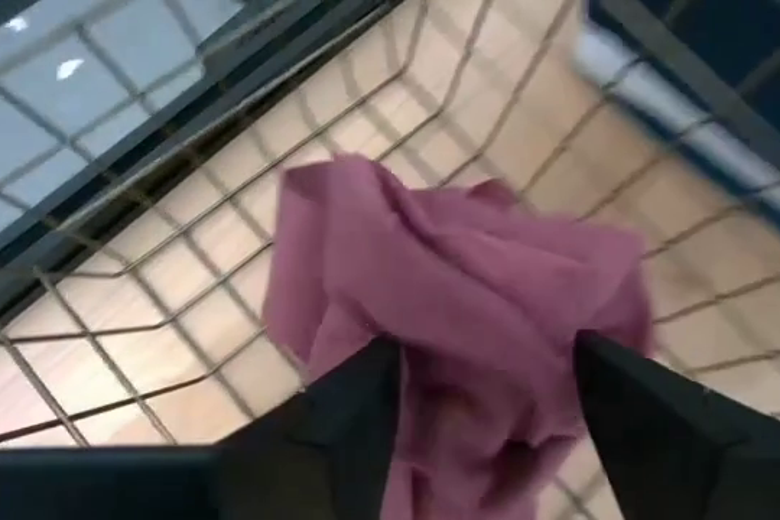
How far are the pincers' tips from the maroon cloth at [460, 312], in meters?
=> 0.017 m
